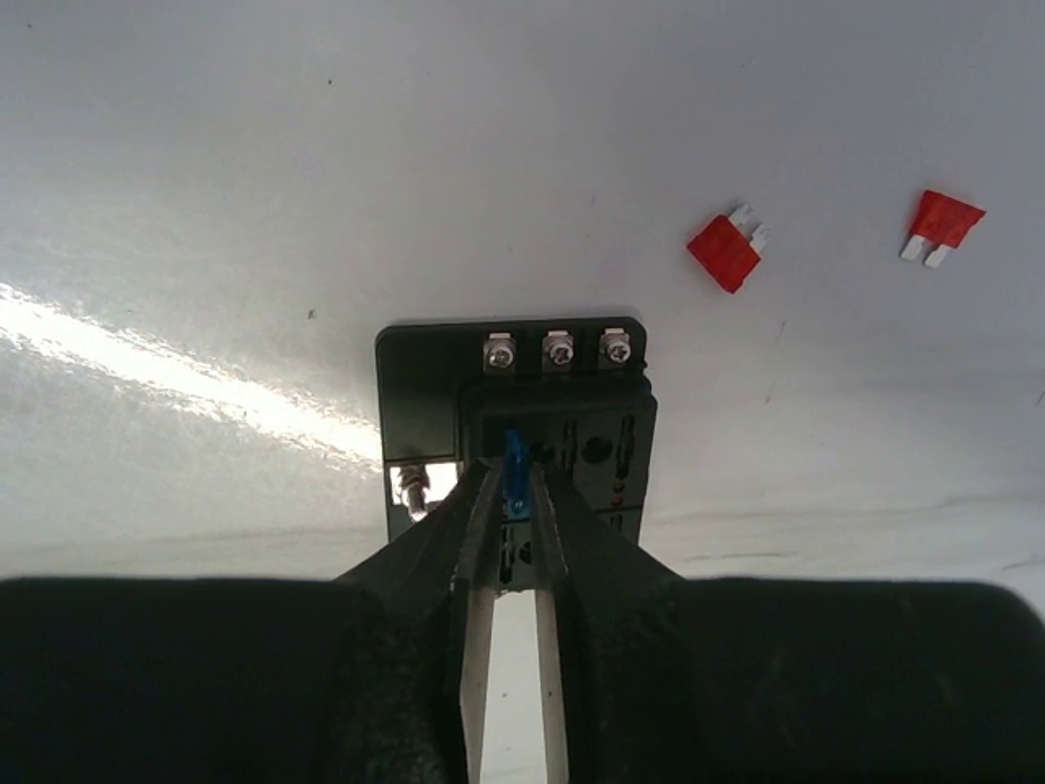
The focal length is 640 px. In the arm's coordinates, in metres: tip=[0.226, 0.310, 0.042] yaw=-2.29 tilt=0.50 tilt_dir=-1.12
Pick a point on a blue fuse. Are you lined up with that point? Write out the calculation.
Blue fuse: pixel (516, 456)
Going straight down, the gripper lands at: (501, 469)
Error right in the image ≈ 0.004 m
Error up in the image ≈ 0.003 m
Image right, in the arm's axes = (cos(yaw), sin(yaw)) = (cos(-2.29), sin(-2.29)) = (-0.659, -0.752)
Image up, in the arm's axes = (-sin(yaw), cos(yaw)) = (0.752, -0.659)
Move = error right × image right + error up × image up = 0.004 × (-0.659, -0.752) + 0.003 × (0.752, -0.659) = (0.000, -0.005) m
New position = tip + move = (0.226, 0.310) + (0.000, -0.005) = (0.226, 0.305) m
Distance to move = √(0.000² + (-0.005)²) = 0.005 m
Lined up (within 0.02 m)? 0.005 < 0.02, so yes
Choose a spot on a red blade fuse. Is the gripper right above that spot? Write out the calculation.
Red blade fuse: pixel (724, 252)
Going straight down, the gripper lands at: (501, 469)
Error right in the image ≈ 0.065 m
Error up in the image ≈ 0.042 m
Image right, in the arm's axes = (cos(yaw), sin(yaw)) = (cos(-2.29), sin(-2.29)) = (-0.659, -0.752)
Image up, in the arm's axes = (-sin(yaw), cos(yaw)) = (0.752, -0.659)
Move = error right × image right + error up × image up = 0.065 × (-0.659, -0.752) + 0.042 × (0.752, -0.659) = (-0.011, -0.077) m
New position = tip + move = (0.226, 0.310) + (-0.011, -0.077) = (0.215, 0.233) m
Distance to move = √((-0.011)² + (-0.077)²) = 0.078 m
Lined up (within 0.02 m)? 0.078 ≥ 0.02, so no
